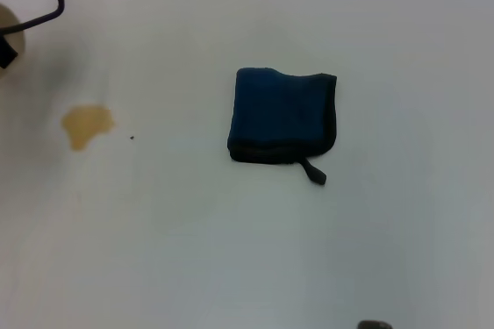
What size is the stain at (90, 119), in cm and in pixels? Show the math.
Real size ≈ 5.0 cm
Edge pixels: (68, 135), (106, 109)
Size in the image = √((106 - 68)² + (135 - 109)²) = 46 px
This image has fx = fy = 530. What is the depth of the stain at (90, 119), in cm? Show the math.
Depth = focal length · real size / size in the image = 530 · 5.0 / 46 = 57.6 cm
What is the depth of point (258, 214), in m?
0.525
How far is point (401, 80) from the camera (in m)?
0.604
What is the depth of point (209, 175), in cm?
54.9
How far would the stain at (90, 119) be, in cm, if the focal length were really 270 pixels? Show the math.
Depth = focal length · real size / size in the image = 270 · 5.0 / 46 = 29.3 cm
